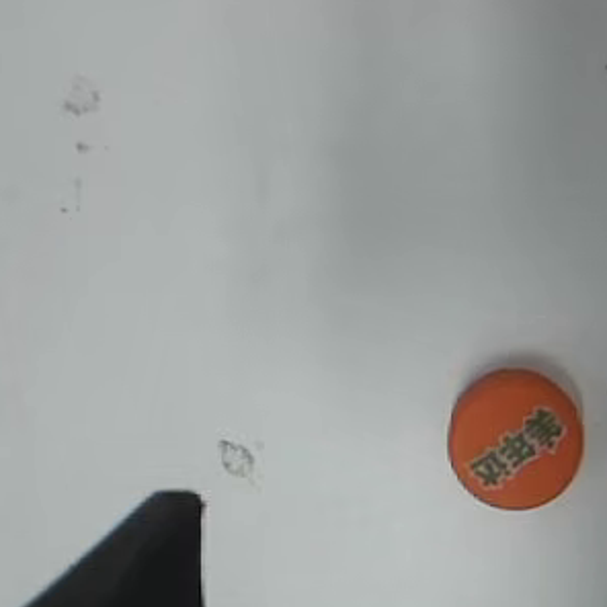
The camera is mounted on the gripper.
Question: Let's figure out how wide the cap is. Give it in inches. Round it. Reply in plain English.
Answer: About 1 inch.

